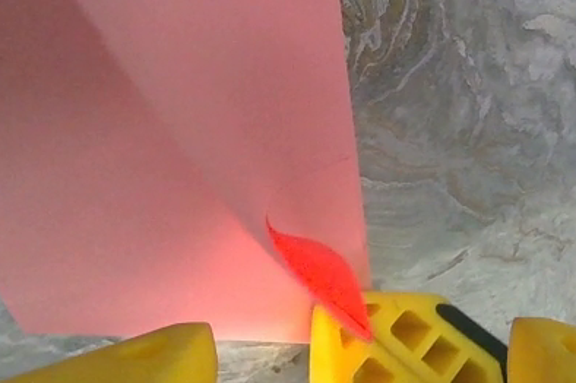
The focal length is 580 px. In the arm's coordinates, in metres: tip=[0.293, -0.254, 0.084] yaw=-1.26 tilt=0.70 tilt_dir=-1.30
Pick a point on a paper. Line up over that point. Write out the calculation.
Paper: pixel (114, 91)
Where the gripper would land: (173, 179)
Gap right in the picture ≈ -0.009 m
Gap up in the picture ≈ 0.026 m
Picture right, in the arm's axes = (cos(yaw), sin(yaw)) = (cos(-1.26), sin(-1.26)) = (0.306, -0.952)
Picture up, in the arm's axes = (-sin(yaw), cos(yaw)) = (0.952, 0.306)
Move = gap right × picture right + gap up × picture up = -0.009 × (0.306, -0.952) + 0.026 × (0.952, 0.306) = (0.022, 0.017) m
Goal = tip + move = (0.293, -0.254) + (0.022, 0.017) = (0.315, -0.237) m
Length of the move = √(0.022² + 0.017²) = 0.028 m
Lined up before moving (within 0.02 m)? 0.028 ≥ 0.02, so no
